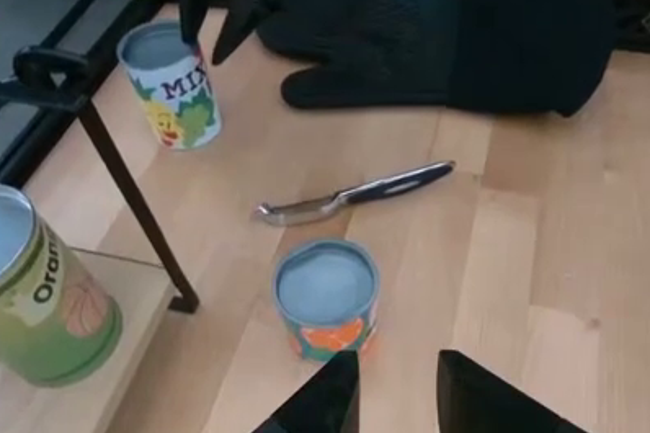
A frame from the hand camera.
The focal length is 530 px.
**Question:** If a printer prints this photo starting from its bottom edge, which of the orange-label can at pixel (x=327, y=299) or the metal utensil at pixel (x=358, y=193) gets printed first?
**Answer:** The orange-label can

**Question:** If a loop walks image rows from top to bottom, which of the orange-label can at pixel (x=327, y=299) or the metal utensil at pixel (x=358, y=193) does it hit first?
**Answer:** The metal utensil

